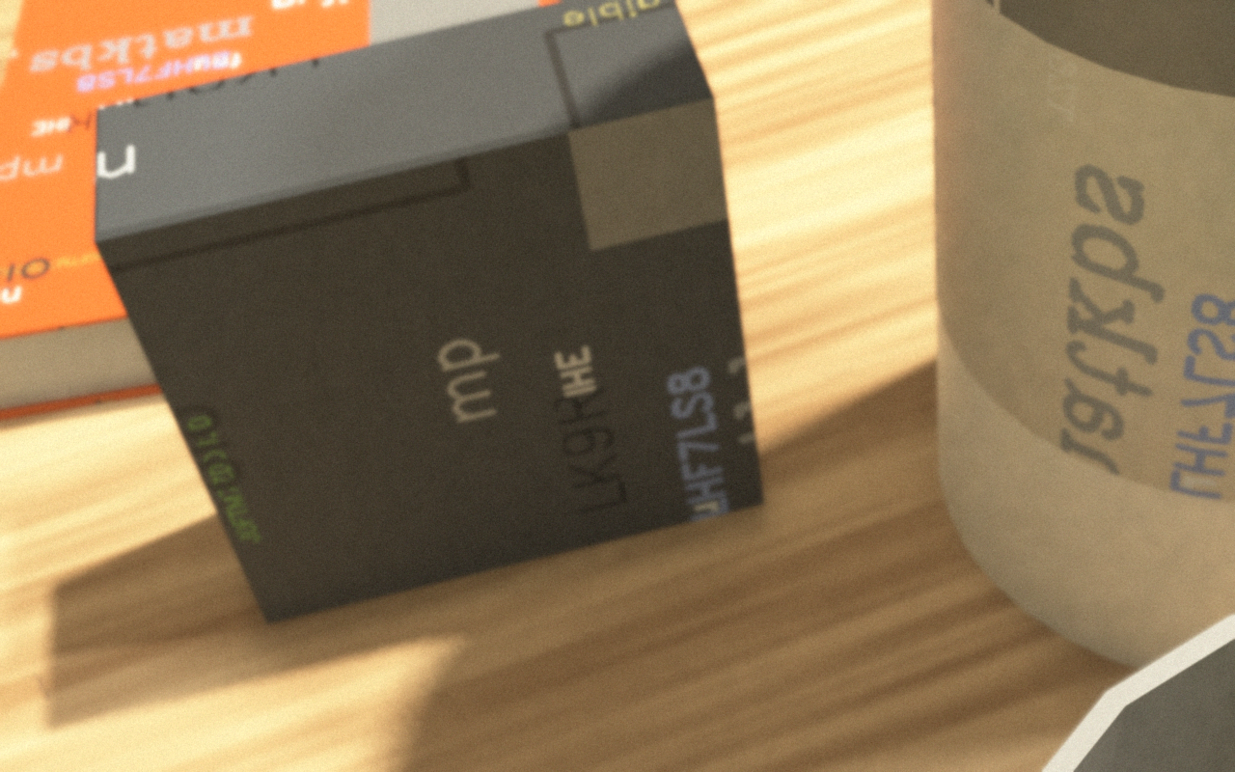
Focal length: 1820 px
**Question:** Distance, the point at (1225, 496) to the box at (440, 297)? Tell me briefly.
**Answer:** The distance is about 4.2 inches.

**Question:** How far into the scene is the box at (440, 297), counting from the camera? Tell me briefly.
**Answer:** Estimated at 9.9 inches.

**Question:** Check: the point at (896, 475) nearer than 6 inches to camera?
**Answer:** no

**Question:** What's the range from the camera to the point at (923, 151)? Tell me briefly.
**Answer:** Roughly 13.8 inches.

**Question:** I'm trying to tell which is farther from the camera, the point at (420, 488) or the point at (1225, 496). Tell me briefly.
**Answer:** The point at (420, 488), it's more distant.

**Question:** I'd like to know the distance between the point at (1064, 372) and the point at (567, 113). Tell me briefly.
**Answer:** About 2.8 inches.

